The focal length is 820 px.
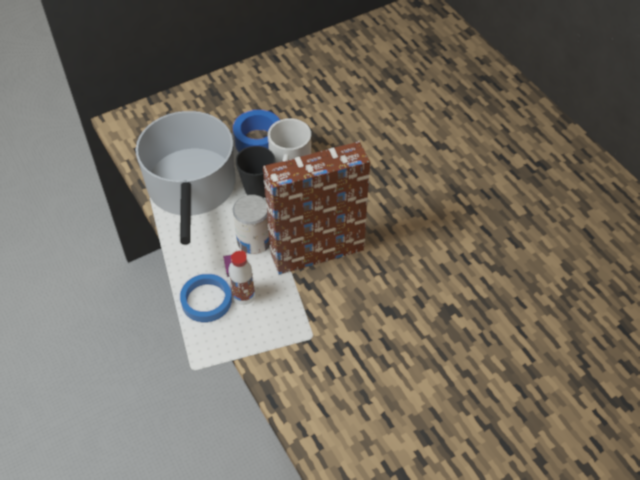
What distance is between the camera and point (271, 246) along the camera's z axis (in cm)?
164.1

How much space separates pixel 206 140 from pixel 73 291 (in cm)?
87.5

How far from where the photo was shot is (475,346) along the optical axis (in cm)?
156.0

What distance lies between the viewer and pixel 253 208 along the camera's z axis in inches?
63.72

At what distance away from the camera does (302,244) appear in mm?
1601

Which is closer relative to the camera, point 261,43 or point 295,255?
point 295,255

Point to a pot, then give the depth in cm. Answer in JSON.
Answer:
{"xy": [187, 158], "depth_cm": 184.0}

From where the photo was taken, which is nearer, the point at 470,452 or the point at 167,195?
the point at 470,452

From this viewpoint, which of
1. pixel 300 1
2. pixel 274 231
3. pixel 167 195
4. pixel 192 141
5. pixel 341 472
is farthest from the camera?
pixel 300 1

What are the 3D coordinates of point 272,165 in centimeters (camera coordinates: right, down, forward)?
(-8.5, -13.3, 146.7)

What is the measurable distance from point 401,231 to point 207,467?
86.7 cm

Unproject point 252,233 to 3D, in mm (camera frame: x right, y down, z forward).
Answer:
(-133, -13, 1624)

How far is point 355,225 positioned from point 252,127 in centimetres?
42.3

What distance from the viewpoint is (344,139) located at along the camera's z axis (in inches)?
74.02

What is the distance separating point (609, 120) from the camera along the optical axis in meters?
1.806

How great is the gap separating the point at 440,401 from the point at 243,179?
611mm

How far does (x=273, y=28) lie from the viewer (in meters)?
2.139

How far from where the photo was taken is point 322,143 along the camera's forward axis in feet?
6.144
